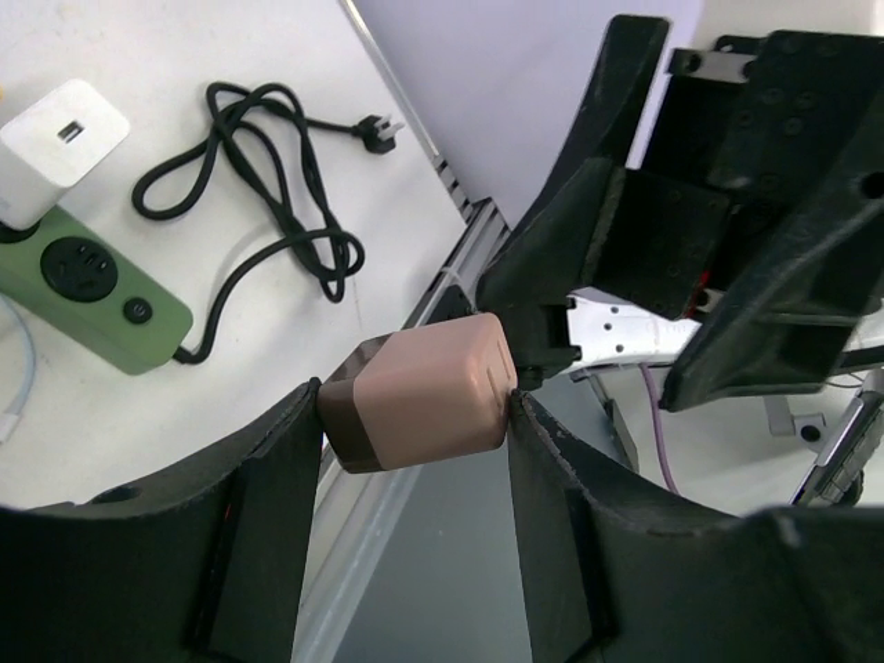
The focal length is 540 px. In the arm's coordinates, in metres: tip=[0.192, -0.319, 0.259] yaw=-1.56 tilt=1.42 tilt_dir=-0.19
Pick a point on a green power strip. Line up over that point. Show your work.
Green power strip: pixel (60, 272)
Where the gripper would land: (418, 399)
Error right in the picture ≈ -0.042 m
Error up in the picture ≈ 0.097 m
Picture right, in the arm's axes = (cos(yaw), sin(yaw)) = (cos(-1.56), sin(-1.56)) = (0.011, -1.000)
Picture up, in the arm's axes = (-sin(yaw), cos(yaw)) = (1.000, 0.011)
Move = error right × picture right + error up × picture up = -0.042 × (0.011, -1.000) + 0.097 × (1.000, 0.011) = (0.097, 0.043) m
Goal = tip + move = (0.192, -0.319) + (0.097, 0.043) = (0.289, -0.276) m
Distance to move = √(0.097² + 0.043²) = 0.106 m
Lined up already (within 0.02 m)? 0.106 ≥ 0.02, so no
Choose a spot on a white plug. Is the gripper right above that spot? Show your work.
White plug: pixel (62, 137)
Where the gripper would land: (418, 399)
Error right in the picture ≈ -0.072 m
Error up in the picture ≈ 0.129 m
Picture right, in the arm's axes = (cos(yaw), sin(yaw)) = (cos(-1.56), sin(-1.56)) = (0.011, -1.000)
Picture up, in the arm's axes = (-sin(yaw), cos(yaw)) = (1.000, 0.011)
Move = error right × picture right + error up × picture up = -0.072 × (0.011, -1.000) + 0.129 × (1.000, 0.011) = (0.128, 0.073) m
Goal = tip + move = (0.192, -0.319) + (0.128, 0.073) = (0.320, -0.246) m
Distance to move = √(0.128² + 0.073²) = 0.147 m
Lined up (within 0.02 m)? 0.147 ≥ 0.02, so no
